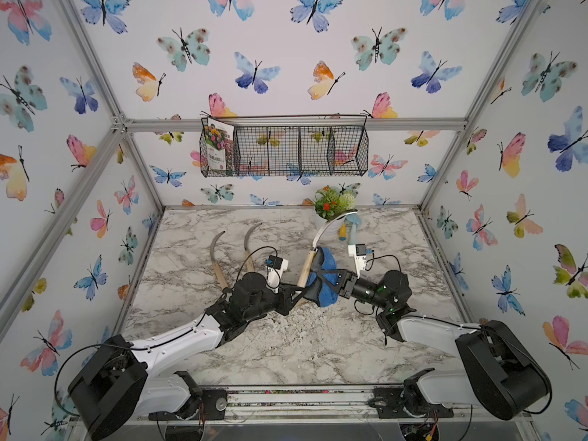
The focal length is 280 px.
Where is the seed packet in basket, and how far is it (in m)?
(218, 135), 0.892 m
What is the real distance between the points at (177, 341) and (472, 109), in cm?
109.6
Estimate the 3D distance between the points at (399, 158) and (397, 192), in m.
0.16
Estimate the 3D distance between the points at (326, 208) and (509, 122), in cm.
67.2
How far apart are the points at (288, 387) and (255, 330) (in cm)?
19.1
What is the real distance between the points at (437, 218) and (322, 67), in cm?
77.8
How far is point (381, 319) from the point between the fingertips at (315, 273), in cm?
19.8
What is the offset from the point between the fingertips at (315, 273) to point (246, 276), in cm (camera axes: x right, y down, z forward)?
-17.6, -1.1, -12.8
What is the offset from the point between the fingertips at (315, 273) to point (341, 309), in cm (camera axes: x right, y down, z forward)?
11.1, 14.8, 17.2
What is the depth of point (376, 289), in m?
0.69
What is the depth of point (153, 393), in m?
0.53
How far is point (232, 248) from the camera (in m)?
1.10
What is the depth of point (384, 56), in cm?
81.6
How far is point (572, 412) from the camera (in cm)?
62.6
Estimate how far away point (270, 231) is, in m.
1.15
